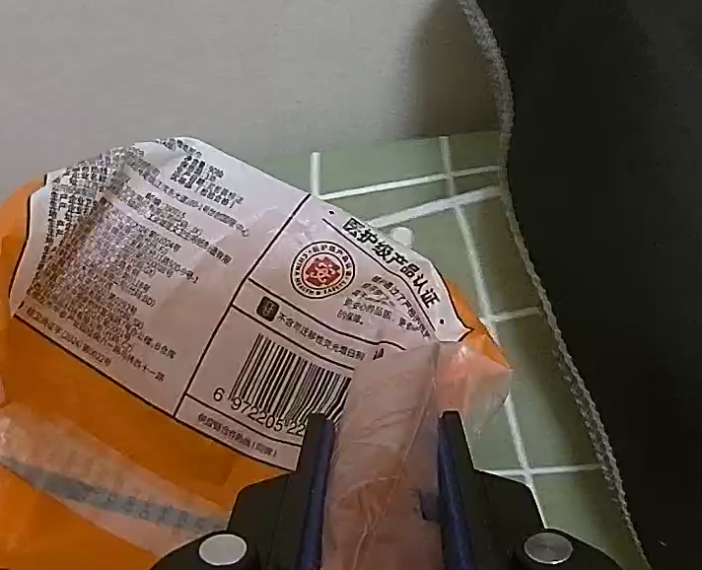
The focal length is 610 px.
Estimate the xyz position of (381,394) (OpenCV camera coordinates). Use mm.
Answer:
(6, 21, 113)

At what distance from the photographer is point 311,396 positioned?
0.411 ft

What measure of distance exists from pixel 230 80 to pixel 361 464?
0.255 meters

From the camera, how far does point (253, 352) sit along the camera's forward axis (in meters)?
0.126

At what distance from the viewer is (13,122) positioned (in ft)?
0.977

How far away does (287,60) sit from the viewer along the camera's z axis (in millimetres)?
295

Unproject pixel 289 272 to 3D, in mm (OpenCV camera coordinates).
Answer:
(-13, -3, 130)

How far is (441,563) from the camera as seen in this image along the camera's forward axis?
0.275 ft

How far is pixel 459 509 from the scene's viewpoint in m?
0.081

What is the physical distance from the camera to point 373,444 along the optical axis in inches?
3.94

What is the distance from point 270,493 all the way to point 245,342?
4.3 centimetres

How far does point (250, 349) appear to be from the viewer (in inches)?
4.97

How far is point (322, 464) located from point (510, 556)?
1.35 inches

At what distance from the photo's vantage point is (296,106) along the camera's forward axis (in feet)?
1.043

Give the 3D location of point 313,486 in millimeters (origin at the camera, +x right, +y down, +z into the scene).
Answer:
(-6, 30, 87)
